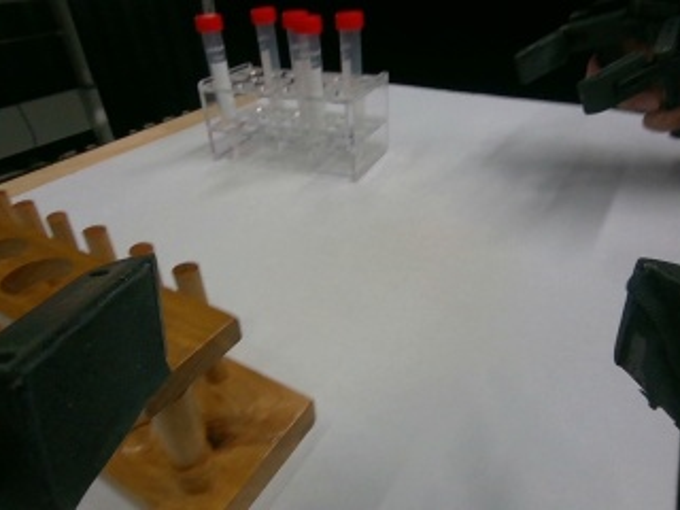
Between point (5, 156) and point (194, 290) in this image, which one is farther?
point (5, 156)

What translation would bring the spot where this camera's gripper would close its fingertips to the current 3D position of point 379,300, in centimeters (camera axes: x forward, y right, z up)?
(15.6, 1.2, -1.9)

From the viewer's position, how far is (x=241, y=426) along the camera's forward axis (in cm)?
18.6

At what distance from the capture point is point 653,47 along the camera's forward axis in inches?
11.19

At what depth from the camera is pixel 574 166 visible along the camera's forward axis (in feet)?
1.32

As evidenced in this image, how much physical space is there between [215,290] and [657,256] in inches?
10.93

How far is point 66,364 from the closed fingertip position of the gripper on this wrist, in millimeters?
71

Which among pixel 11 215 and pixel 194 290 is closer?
pixel 194 290

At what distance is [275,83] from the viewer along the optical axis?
429 millimetres

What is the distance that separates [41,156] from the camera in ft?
6.60

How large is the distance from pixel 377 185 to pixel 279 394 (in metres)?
0.24

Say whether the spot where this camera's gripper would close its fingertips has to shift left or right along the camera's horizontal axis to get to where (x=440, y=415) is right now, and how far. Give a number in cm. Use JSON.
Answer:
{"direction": "right", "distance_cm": 3.3}

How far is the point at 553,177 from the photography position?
38.7 cm

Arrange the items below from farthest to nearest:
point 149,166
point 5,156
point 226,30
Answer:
point 5,156, point 226,30, point 149,166

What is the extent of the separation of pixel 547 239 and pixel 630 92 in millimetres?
103

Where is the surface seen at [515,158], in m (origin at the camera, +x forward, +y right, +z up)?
(0.425, 0.163, 0.090)

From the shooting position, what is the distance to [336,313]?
0.862 ft

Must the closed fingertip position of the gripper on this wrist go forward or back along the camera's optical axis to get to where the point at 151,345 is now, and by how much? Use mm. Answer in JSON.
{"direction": "back", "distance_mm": 31}

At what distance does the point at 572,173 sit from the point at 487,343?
0.23m

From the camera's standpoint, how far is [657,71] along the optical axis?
0.28m

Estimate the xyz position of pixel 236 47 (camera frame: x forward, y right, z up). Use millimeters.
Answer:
(1484, -330, 666)

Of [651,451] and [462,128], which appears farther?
[462,128]

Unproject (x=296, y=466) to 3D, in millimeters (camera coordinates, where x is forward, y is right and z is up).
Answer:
(187, -18, -86)

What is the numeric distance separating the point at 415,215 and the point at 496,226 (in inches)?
2.32

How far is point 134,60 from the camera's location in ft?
7.31

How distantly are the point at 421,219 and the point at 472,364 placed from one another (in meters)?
0.14

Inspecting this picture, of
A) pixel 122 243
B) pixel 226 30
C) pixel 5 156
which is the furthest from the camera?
pixel 5 156
